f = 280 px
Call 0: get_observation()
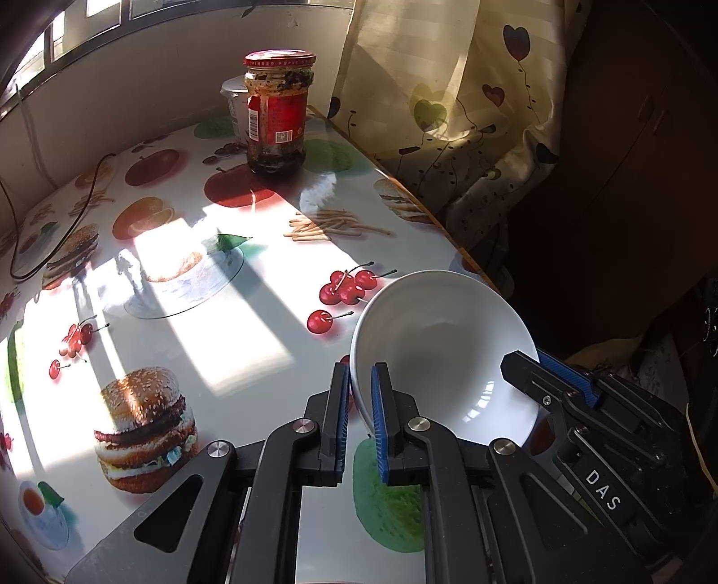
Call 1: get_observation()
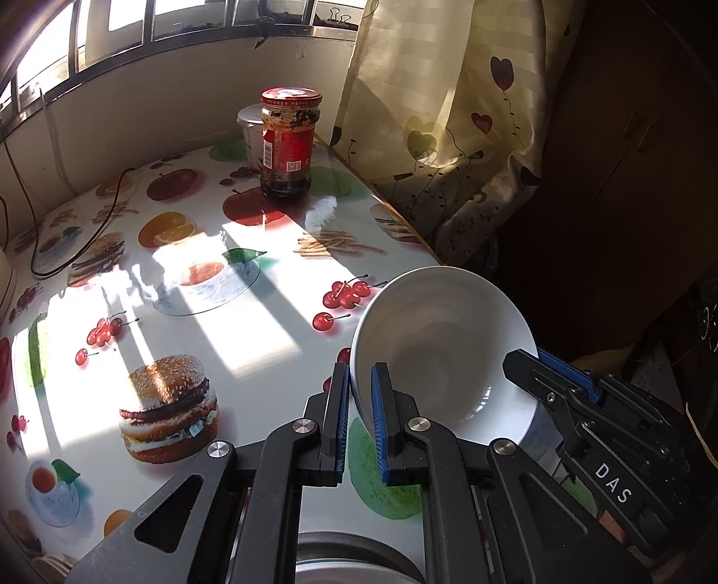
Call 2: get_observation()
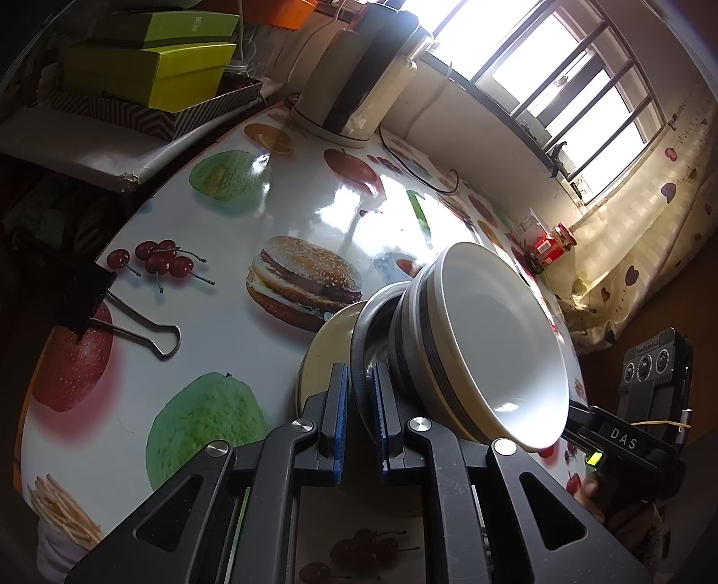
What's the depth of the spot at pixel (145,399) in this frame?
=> Along the camera's viewing axis, the spot at pixel (145,399) is 11.3 centimeters out.
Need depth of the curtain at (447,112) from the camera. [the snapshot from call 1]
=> Looking through the camera, the curtain at (447,112) is about 33.6 centimeters away.
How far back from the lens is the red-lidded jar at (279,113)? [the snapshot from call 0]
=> From the lens, the red-lidded jar at (279,113) is about 20.2 centimeters away.
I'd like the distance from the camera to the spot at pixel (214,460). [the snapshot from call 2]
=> The range from the camera to the spot at pixel (214,460) is 5.9 centimeters.
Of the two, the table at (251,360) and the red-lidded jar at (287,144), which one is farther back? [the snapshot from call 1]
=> Of the table at (251,360) and the red-lidded jar at (287,144), the more remote from the camera is the red-lidded jar.
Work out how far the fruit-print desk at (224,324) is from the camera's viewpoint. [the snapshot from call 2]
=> The estimated depth of the fruit-print desk at (224,324) from the camera is 16.3 centimeters.
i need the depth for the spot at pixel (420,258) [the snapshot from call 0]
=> Seen from the camera, the spot at pixel (420,258) lies at a depth of 23.8 centimeters.
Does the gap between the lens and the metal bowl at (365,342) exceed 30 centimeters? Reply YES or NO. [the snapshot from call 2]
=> NO
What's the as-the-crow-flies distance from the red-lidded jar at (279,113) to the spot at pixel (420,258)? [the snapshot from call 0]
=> Between the red-lidded jar at (279,113) and the spot at pixel (420,258), the distance is 18.9 centimeters.
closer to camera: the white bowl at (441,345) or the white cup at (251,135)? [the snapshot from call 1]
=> Of the two, the white bowl at (441,345) and the white cup at (251,135), the one nearest the camera is the white bowl.
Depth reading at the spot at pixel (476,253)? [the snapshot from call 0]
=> The spot at pixel (476,253) lies at roughly 57.5 centimeters from the camera.
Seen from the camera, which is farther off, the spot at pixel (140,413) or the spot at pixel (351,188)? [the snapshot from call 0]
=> Of the two, the spot at pixel (140,413) and the spot at pixel (351,188), the farther is the spot at pixel (351,188).
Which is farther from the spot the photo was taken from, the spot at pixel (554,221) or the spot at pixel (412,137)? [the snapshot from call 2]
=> Between the spot at pixel (554,221) and the spot at pixel (412,137), the one lying at greater depth is the spot at pixel (554,221).
